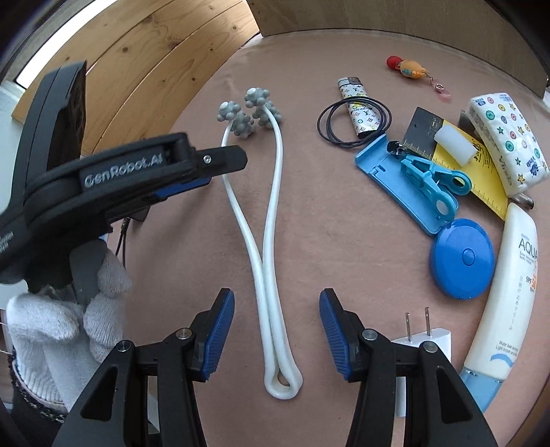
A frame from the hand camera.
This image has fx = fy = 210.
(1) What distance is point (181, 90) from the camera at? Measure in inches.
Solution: 9.9
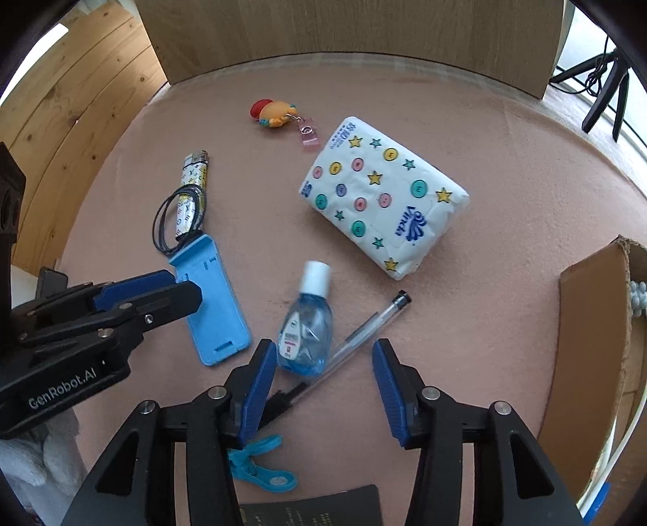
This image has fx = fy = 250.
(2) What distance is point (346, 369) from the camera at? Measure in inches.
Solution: 4.9
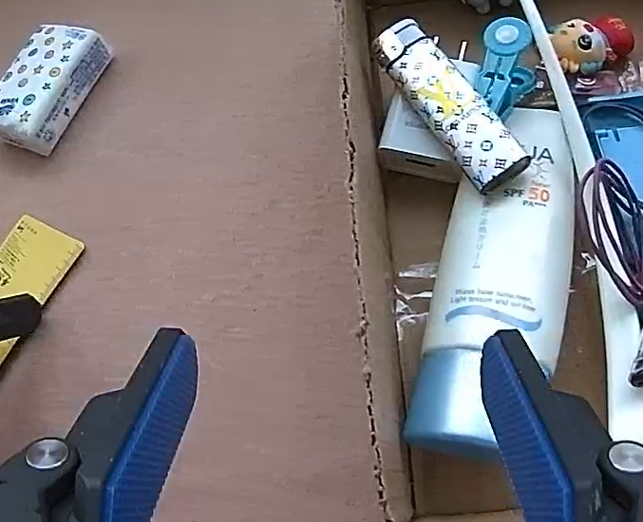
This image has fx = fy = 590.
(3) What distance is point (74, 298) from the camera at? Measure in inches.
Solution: 10.4
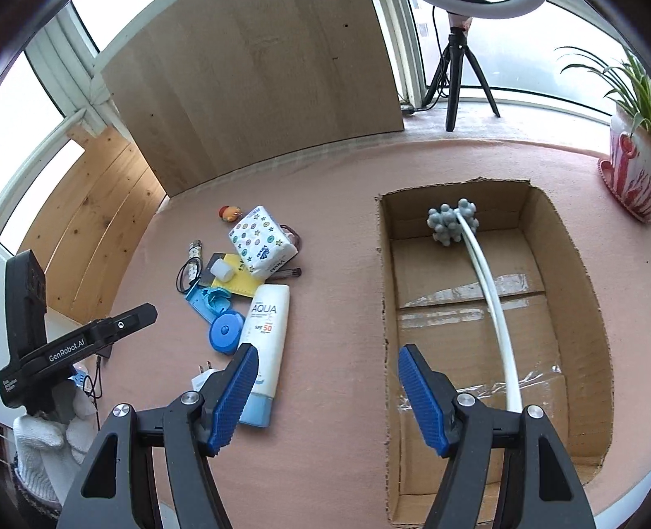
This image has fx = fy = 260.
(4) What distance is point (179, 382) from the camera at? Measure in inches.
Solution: 9.9
